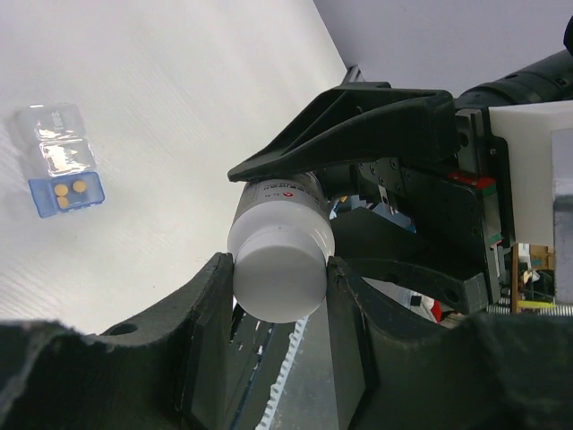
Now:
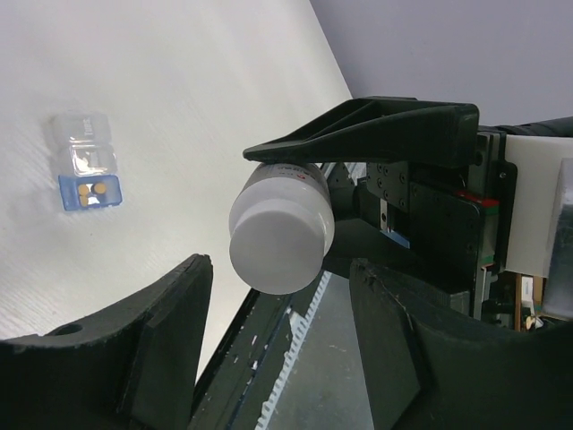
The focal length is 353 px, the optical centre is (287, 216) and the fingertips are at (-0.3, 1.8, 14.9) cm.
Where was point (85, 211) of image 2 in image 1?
[65, 214]
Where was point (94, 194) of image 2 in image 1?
[73, 194]
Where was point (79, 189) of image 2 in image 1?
[55, 190]
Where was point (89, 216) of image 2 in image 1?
[71, 218]
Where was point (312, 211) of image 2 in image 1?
[305, 233]
